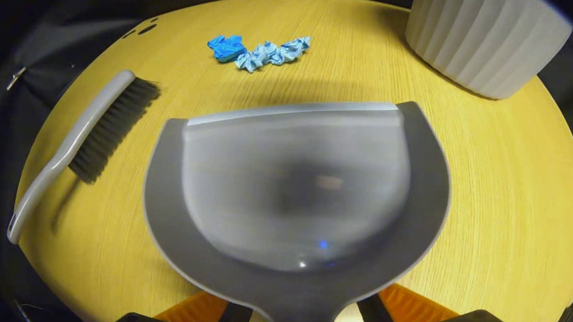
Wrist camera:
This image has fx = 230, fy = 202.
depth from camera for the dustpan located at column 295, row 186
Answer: approx. 15.7 cm
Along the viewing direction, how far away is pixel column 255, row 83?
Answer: approx. 21.6 cm
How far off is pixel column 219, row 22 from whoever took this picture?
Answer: approx. 30.6 cm
